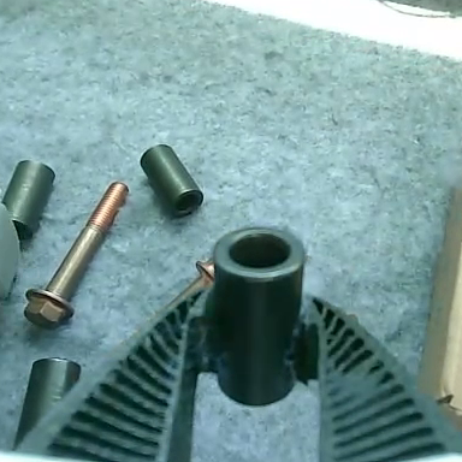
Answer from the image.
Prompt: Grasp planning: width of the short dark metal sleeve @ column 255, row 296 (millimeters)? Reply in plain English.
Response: 19mm

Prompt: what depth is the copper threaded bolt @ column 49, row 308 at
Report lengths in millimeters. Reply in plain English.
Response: 220mm or so.

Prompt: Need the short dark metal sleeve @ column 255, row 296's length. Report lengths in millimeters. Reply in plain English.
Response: I'd guess 38mm.

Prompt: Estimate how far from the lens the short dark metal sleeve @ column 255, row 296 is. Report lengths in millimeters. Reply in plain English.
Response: Roughly 106mm from the viewpoint.

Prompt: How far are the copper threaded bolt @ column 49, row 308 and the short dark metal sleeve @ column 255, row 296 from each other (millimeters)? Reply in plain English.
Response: Best guess: 147mm.

